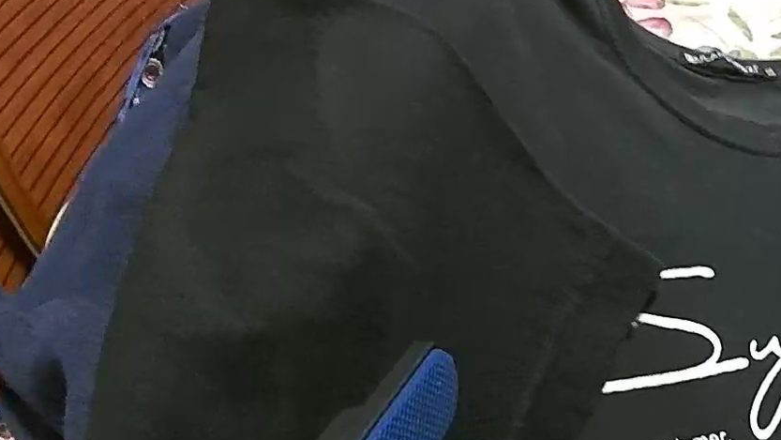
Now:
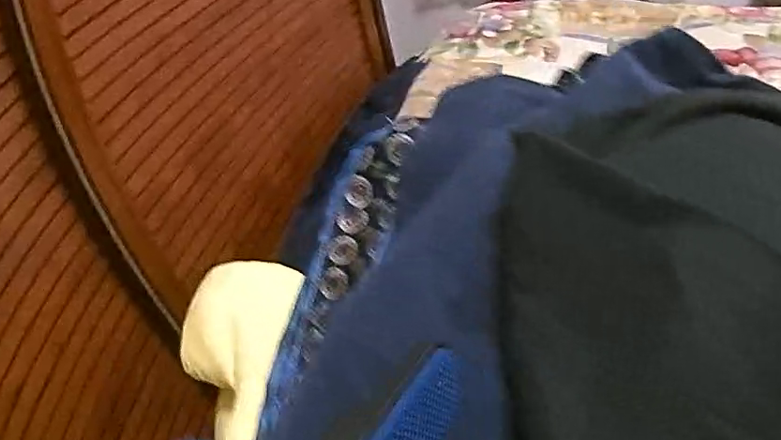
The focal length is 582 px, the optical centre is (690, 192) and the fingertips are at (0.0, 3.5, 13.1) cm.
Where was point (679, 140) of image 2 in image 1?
out of view
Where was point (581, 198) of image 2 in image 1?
[261, 2]
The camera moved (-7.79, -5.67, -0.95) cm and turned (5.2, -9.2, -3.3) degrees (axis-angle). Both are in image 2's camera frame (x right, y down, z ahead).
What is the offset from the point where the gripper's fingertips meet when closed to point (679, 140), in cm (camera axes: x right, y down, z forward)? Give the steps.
Match in image 1: out of view, so can't triangulate
Depth by eye ≈ 21.5 cm
Right of the camera = (x − centre x) × depth ÷ focal length = (679 − 690) × 21.5 ÷ 582 = -0.4 cm
Down from the camera = (y − centre y) × depth ÷ focal length = (140 − 192) × 21.5 ÷ 582 = -1.9 cm
From the fingertips = (right, down, depth) − fingertips = (-0.4, -1.9, 21.5) − (0.0, 3.5, 13.1) = (-0.4, -5.4, 8.4) cm
Between the fingers? no
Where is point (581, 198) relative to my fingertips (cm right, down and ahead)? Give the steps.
Match in image 1: (261, 2)
Lens distortion: too large to triangulate
Depth by eye ≈ 17.7 cm
Right of the camera = (x − centre x) × depth ÷ focal length = (581 − 690) × 17.7 ÷ 582 = -3.3 cm
Down from the camera = (y − centre y) × depth ÷ focal length = (198 − 192) × 17.7 ÷ 582 = 0.2 cm
From the fingertips = (right, down, depth) − fingertips = (-3.3, 0.2, 17.7) − (0.0, 3.5, 13.1) = (-3.3, -3.3, 4.6) cm
Between the fingers? no
